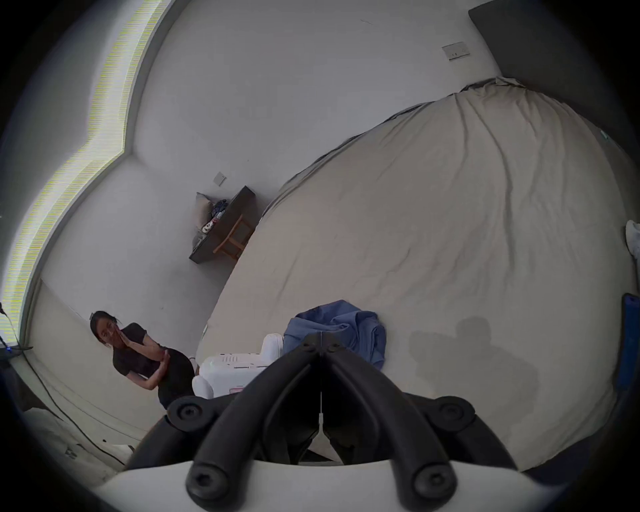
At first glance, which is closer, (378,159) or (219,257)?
(378,159)

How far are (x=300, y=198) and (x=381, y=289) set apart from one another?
0.788 metres

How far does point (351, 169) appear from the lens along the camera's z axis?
81.2 cm

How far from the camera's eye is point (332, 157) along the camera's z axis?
1120mm

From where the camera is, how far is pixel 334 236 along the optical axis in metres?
0.580

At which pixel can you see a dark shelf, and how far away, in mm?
(224, 226), 1408 mm

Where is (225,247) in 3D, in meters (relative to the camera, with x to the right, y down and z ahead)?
(-0.817, -0.078, 1.516)

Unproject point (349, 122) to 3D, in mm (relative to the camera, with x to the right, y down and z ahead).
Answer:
(193, -886, 1043)

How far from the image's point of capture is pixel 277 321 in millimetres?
525

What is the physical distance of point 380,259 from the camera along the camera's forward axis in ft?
1.347

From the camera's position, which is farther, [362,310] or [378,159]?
[378,159]

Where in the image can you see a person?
(145, 360)

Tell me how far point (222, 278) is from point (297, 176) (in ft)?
5.155

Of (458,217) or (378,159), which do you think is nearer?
(458,217)

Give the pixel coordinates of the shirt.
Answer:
[343, 328]

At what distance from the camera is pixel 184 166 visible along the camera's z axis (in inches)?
60.37

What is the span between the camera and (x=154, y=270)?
1531 mm

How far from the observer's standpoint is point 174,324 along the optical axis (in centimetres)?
157.0

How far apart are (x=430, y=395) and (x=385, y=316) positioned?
16.2 centimetres

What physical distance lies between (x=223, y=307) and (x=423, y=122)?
1.349 m
